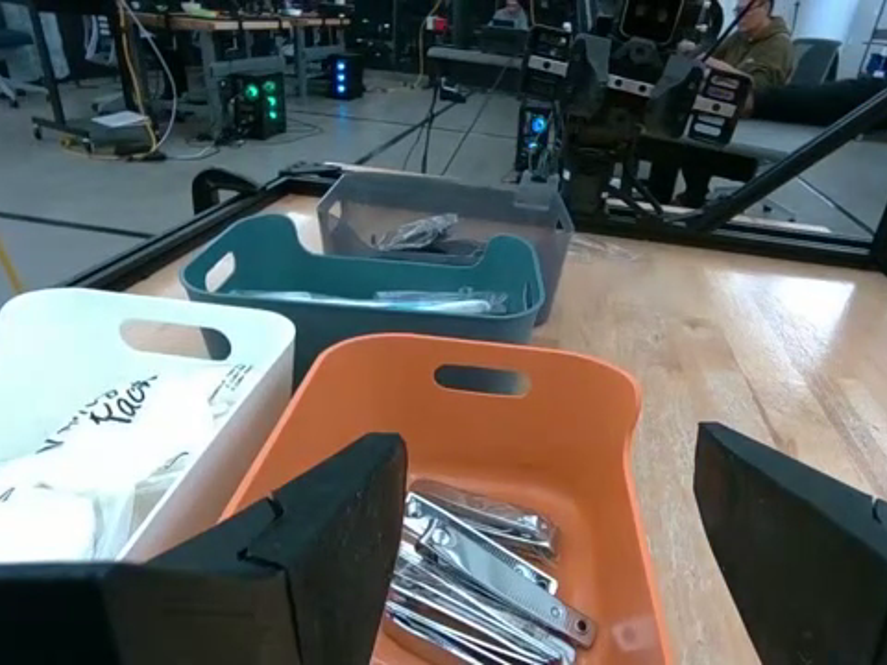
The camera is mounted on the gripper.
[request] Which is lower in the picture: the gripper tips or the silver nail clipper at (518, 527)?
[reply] The silver nail clipper at (518, 527).
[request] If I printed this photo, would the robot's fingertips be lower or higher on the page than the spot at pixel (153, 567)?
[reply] Higher.
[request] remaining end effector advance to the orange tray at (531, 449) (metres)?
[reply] Roughly 0.171 m.
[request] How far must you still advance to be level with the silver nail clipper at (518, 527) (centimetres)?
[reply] Approximately 14.0 cm.
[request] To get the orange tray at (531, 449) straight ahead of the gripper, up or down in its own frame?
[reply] Down.
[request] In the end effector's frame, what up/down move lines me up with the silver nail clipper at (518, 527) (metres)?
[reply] Down: 0.126 m.
